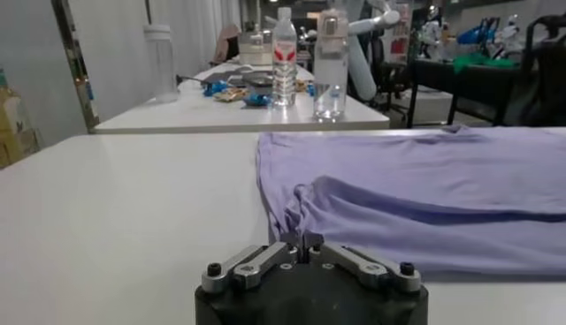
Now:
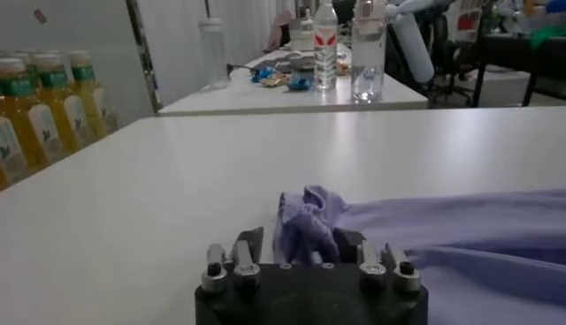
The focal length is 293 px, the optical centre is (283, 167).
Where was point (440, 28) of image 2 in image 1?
[377, 51]
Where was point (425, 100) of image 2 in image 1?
[386, 119]
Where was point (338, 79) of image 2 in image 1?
[297, 95]
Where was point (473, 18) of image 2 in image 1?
[403, 43]
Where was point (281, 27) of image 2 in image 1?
[228, 40]
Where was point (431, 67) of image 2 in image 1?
[374, 86]
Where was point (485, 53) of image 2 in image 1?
[416, 75]
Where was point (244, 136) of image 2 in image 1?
[205, 159]
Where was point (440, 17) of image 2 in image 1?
[377, 40]
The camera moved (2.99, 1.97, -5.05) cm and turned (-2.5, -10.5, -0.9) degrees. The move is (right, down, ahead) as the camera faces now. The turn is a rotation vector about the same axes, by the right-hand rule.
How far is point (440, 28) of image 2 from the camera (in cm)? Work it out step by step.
Match in image 1: (377, 51)
Lens distortion: small
With the camera's turn undone = (377, 51) rotated by (2.5, 10.5, 0.9) degrees = (445, 28)
Disparity in x = 445 - 440 = 5 px, too small to triangulate
Depth ≈ 340.7 cm
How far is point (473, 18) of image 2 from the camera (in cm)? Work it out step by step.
Match in image 1: (403, 43)
Lens distortion: small
With the camera's turn undone = (403, 43) rotated by (2.5, 10.5, 0.9) degrees = (478, 16)
Disparity in x = 478 - 473 = 5 px, too small to triangulate
Depth ≈ 449.3 cm
